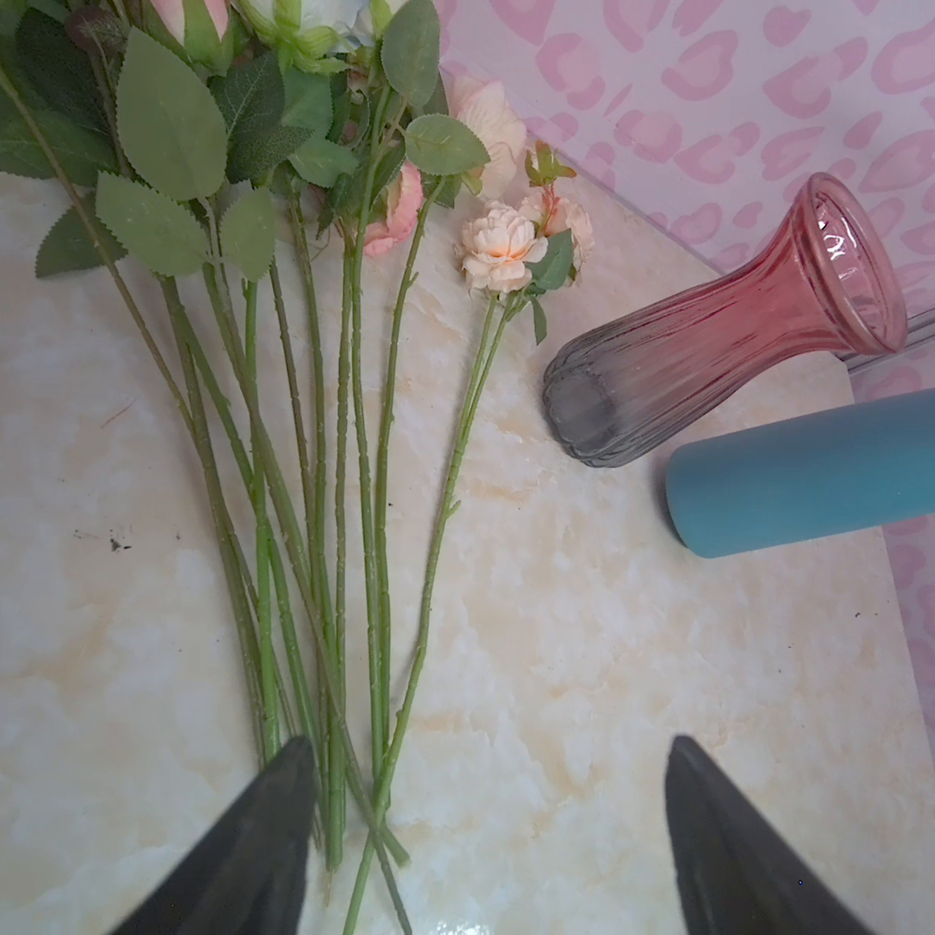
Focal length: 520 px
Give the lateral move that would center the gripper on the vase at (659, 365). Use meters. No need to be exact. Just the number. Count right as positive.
0.12
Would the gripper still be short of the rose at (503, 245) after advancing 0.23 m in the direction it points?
Yes.
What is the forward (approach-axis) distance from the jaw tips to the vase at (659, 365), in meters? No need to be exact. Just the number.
0.27
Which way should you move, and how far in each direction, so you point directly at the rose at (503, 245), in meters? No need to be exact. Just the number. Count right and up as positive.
0.02, 0.05
